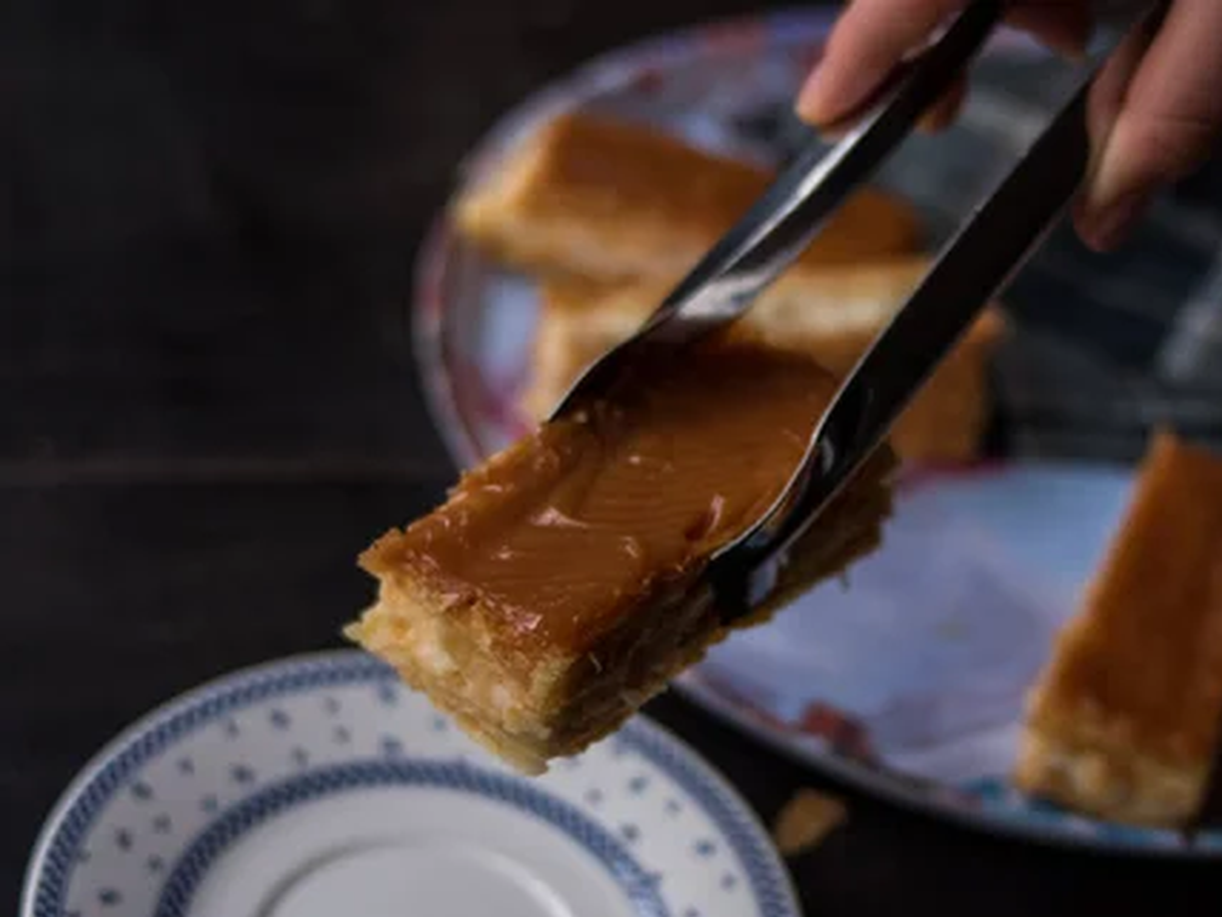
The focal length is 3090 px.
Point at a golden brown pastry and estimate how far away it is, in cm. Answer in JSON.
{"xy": [606, 547], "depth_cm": 49.1}
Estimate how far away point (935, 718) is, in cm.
62.5
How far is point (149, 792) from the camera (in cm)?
52.7
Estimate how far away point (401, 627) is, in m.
0.492
